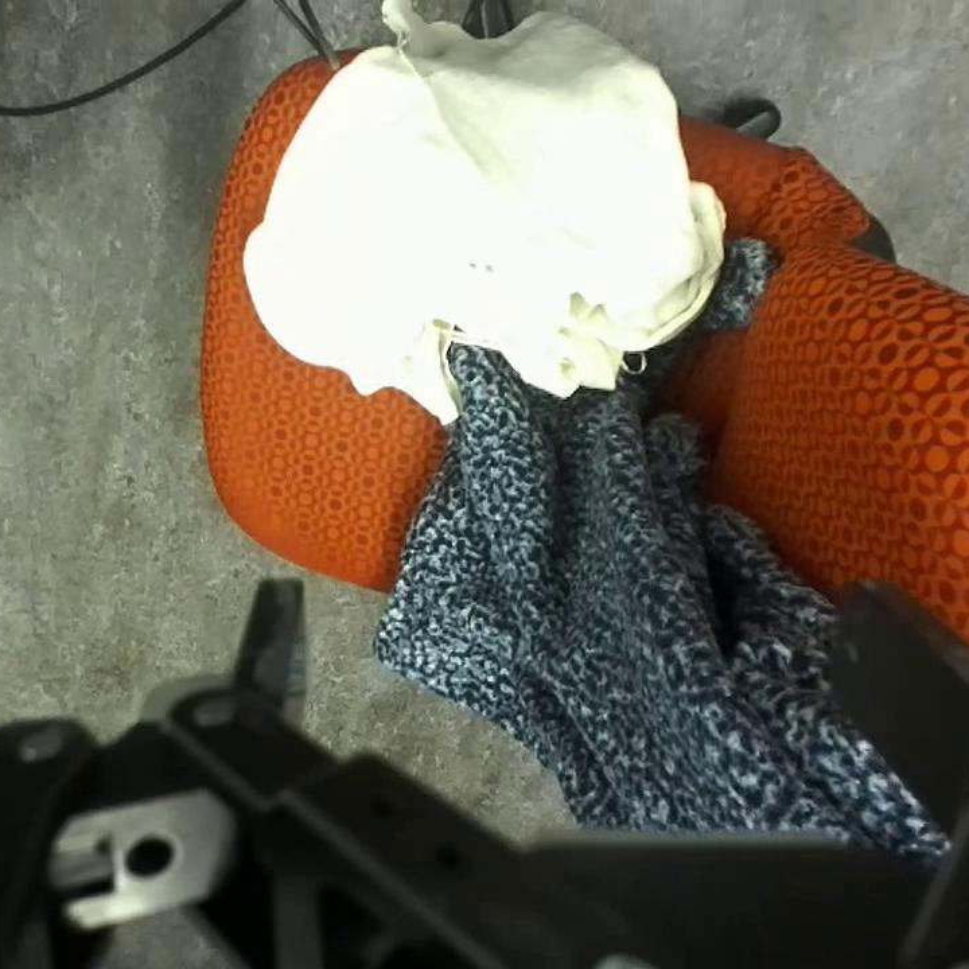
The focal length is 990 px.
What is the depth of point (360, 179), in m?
0.766
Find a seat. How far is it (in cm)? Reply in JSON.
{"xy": [946, 462], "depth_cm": 46.6}
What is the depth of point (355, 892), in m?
0.087
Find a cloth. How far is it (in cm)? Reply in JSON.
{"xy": [493, 220], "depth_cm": 71.8}
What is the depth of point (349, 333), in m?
0.835
